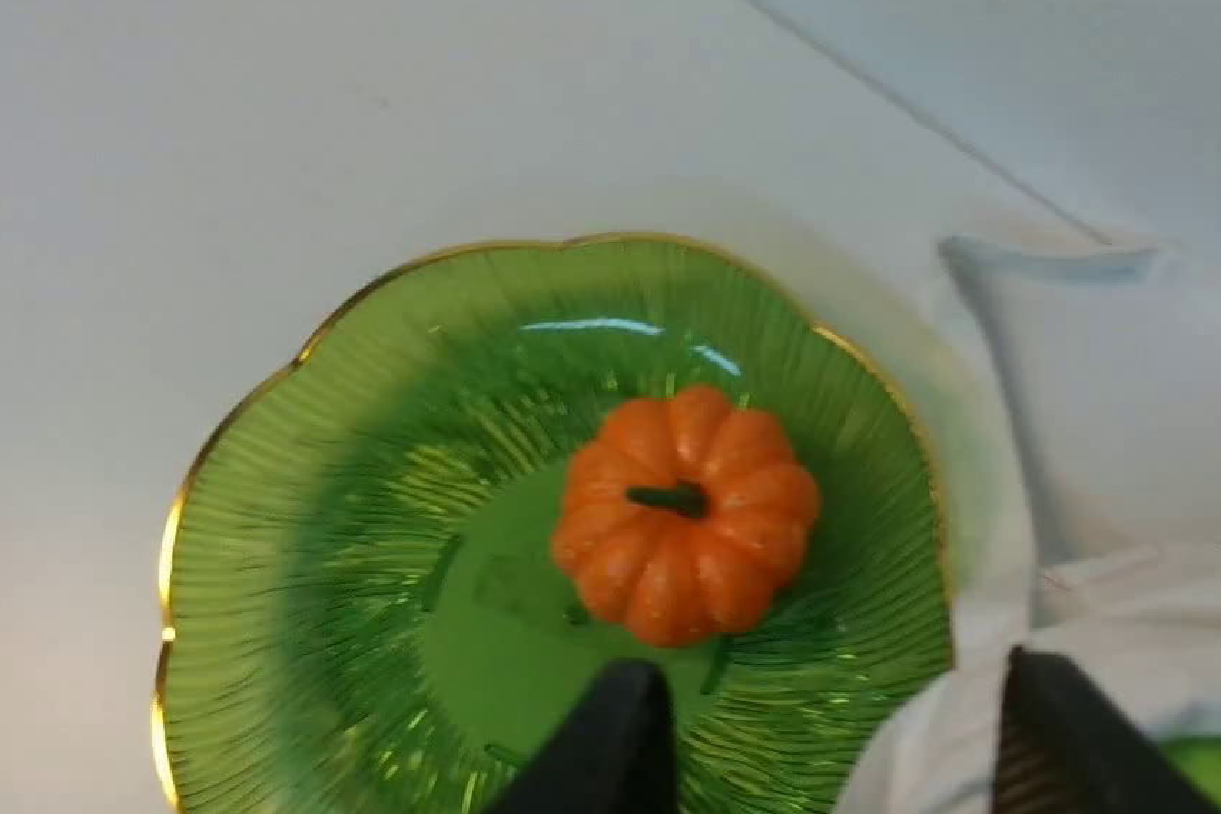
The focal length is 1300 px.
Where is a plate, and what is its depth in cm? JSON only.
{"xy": [384, 651], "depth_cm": 40.5}
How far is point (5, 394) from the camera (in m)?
0.418
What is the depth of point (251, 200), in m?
0.442
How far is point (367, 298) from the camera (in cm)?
43.0
